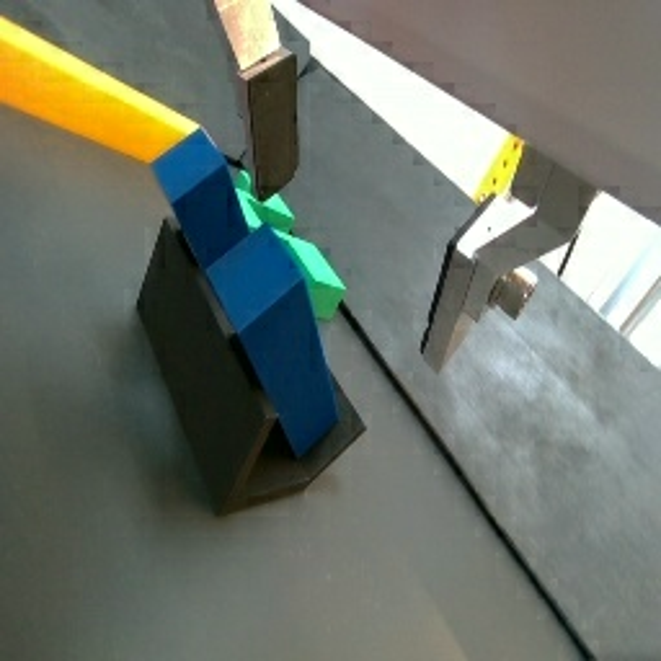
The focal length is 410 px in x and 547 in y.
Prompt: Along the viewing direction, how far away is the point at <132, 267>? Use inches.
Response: 10.7 inches

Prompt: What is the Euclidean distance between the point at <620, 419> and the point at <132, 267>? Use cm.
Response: 40.6 centimeters

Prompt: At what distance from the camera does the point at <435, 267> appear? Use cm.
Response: 44.4 centimeters

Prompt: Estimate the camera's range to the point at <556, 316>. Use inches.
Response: 15.8 inches

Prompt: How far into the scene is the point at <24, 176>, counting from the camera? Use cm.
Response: 26.3 centimeters

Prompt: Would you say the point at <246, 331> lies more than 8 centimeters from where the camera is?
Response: yes

